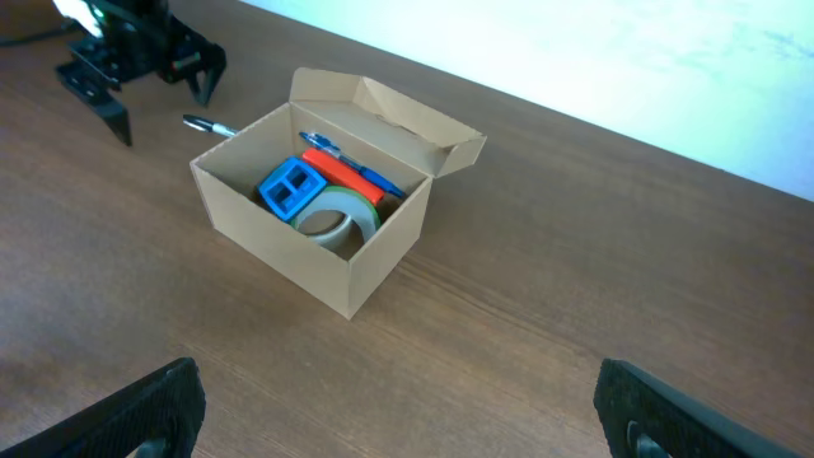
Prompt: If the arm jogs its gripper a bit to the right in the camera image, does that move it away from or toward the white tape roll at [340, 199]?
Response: away from

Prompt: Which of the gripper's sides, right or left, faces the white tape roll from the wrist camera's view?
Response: left

